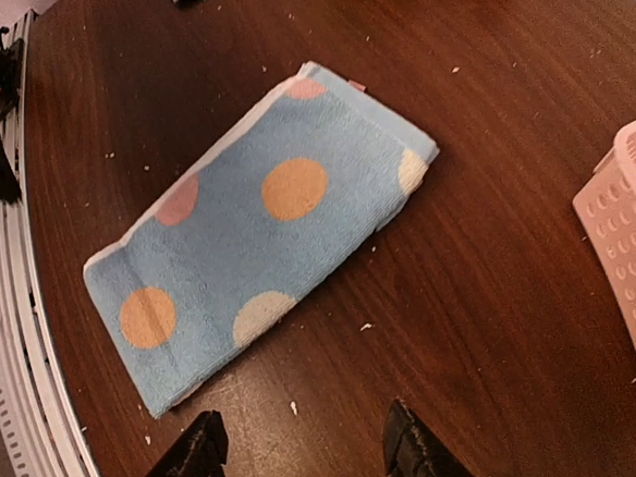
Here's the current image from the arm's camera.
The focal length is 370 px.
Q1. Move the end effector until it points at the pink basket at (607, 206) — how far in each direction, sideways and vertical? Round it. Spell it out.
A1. right: seven inches, then up: one inch

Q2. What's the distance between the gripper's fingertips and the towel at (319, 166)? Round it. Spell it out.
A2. seven inches

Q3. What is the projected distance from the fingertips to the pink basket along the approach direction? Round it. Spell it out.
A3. four inches

